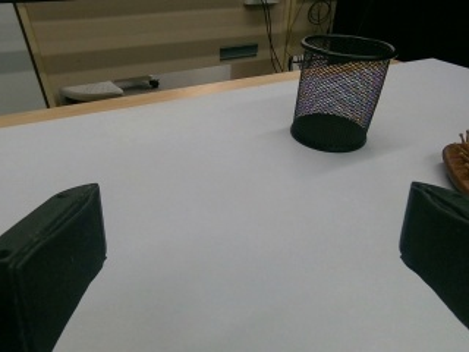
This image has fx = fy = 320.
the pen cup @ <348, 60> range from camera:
279mm.
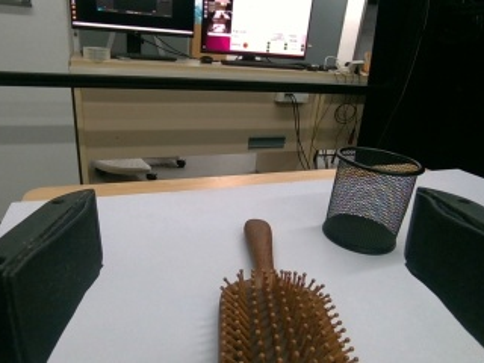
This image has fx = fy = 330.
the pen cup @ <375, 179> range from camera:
330mm.
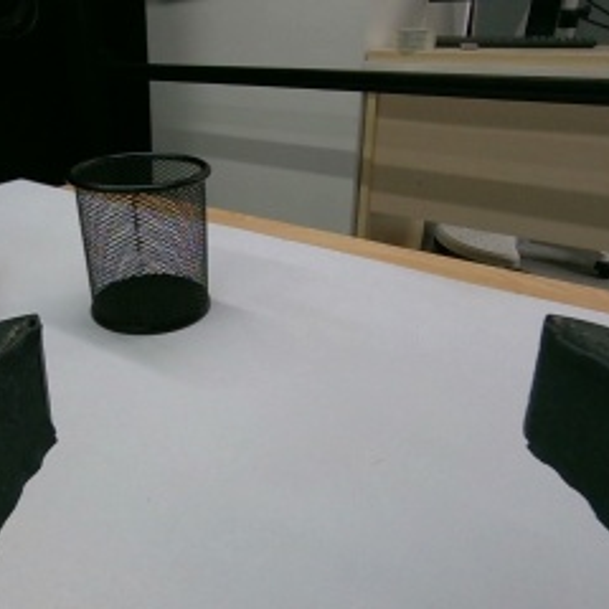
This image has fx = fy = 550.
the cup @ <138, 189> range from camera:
308mm.
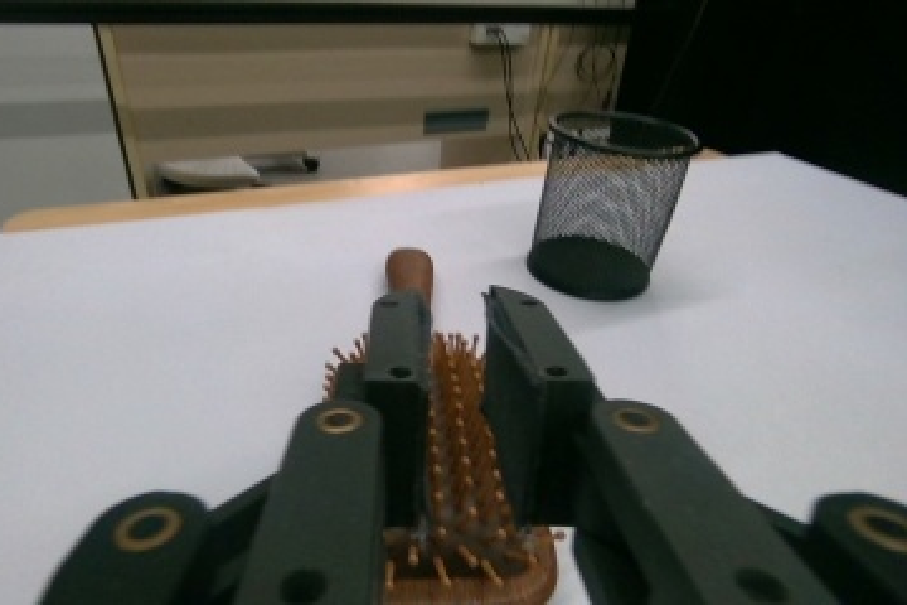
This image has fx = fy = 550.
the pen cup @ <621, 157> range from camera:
300mm.
